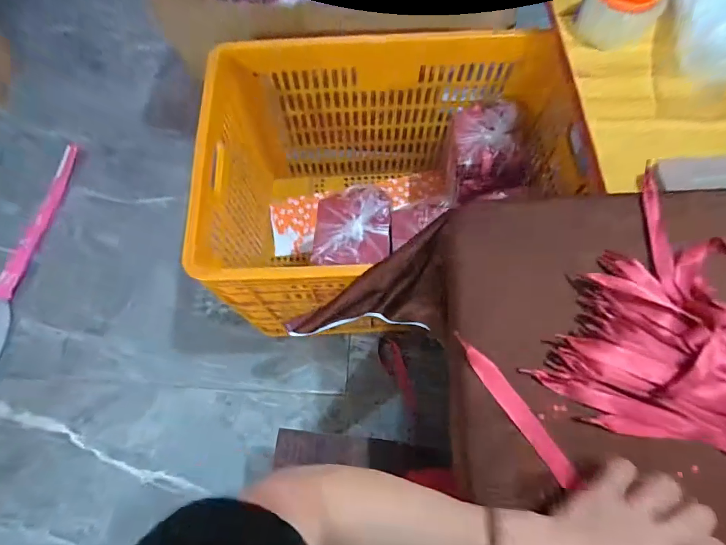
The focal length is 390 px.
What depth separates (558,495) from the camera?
34.0 centimetres

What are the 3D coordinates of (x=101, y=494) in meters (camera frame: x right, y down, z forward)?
(-0.576, 0.489, 0.853)

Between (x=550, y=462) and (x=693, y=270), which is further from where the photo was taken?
(x=693, y=270)

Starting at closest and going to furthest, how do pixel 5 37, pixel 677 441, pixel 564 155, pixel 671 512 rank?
1. pixel 671 512
2. pixel 677 441
3. pixel 564 155
4. pixel 5 37

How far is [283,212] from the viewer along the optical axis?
3.460 feet

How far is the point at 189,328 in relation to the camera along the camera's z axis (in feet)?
3.130

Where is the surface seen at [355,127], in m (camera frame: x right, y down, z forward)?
(-0.017, -0.347, 0.930)

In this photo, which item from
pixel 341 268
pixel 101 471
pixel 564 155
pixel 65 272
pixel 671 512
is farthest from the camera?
pixel 65 272

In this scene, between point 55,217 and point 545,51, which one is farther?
point 55,217

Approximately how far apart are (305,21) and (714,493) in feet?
3.915

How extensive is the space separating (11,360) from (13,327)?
8.1 cm

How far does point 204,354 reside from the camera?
0.945 m

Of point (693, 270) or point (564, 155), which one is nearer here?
point (693, 270)

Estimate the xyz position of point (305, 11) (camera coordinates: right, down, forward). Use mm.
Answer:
(-149, -682, 1011)

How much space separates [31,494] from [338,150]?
41.65 inches

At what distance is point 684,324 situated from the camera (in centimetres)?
35.7

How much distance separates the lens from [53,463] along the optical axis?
84.5 centimetres

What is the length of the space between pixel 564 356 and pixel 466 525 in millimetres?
180

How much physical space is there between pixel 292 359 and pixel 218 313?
0.719 feet

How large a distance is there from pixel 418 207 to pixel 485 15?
46.1 cm

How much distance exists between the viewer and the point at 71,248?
1029mm

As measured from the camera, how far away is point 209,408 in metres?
0.908

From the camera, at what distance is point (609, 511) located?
31.1cm
